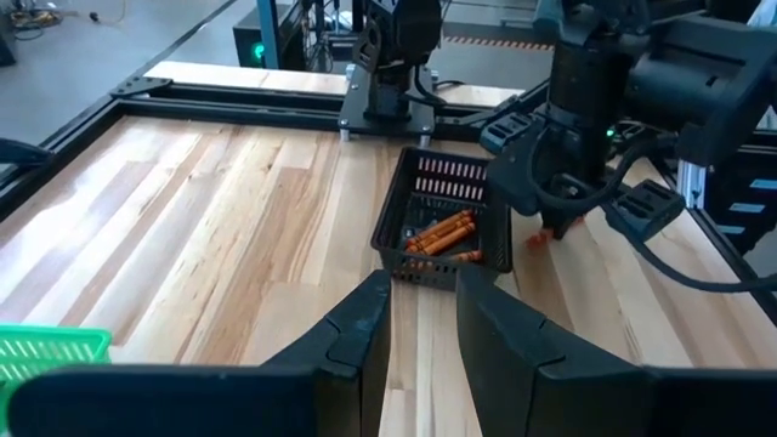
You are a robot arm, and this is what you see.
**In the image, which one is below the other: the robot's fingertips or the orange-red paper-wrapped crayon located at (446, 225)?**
the robot's fingertips

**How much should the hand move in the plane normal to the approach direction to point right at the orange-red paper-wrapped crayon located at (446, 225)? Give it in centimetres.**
right by 4.4 cm; down by 8.3 cm

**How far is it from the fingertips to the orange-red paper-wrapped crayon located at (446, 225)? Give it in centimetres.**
29.1 cm

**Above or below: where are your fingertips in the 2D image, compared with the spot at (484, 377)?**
above

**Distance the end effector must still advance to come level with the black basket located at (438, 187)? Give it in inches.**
12.9 in

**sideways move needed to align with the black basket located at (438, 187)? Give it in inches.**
right by 1.6 in

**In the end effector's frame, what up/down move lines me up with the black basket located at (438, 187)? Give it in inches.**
down by 2.3 in

